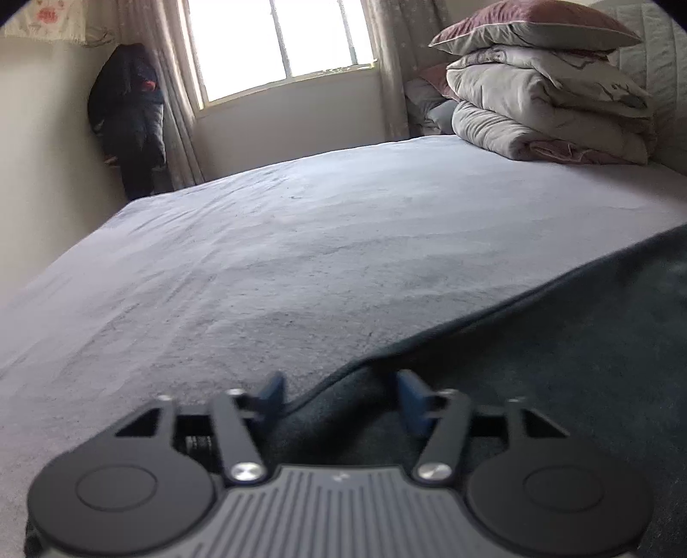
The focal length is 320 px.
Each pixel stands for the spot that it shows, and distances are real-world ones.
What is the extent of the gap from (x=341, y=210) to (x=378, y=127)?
182.8 centimetres

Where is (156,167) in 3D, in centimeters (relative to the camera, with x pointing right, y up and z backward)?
(-116.9, 84.5, -165.4)

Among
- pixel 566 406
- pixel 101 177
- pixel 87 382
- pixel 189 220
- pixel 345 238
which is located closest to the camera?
pixel 566 406

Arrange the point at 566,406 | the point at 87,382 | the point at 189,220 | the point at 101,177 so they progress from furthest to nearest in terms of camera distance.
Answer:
the point at 101,177
the point at 189,220
the point at 87,382
the point at 566,406

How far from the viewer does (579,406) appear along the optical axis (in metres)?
0.115

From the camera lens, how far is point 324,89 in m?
1.779

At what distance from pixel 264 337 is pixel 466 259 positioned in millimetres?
177

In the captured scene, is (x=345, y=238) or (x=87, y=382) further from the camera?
(x=345, y=238)

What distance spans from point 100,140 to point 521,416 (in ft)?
7.751

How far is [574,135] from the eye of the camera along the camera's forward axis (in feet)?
1.654

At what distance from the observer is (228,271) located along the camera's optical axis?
330 millimetres

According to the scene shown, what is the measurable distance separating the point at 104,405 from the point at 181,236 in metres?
0.403

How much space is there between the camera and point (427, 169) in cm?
59.6

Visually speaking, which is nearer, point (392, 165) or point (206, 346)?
point (206, 346)

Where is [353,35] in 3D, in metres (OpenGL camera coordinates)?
(0.085, 1.863, -1.673)

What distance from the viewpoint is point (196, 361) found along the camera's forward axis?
0.678 feet

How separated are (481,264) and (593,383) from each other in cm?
14.6

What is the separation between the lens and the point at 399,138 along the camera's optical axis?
1873mm

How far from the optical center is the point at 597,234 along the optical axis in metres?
0.257

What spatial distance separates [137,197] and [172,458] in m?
2.202

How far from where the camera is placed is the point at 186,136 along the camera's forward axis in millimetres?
1748

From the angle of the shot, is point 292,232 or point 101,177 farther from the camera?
point 101,177

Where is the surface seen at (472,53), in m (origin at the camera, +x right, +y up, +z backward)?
(0.404, 0.762, -0.701)
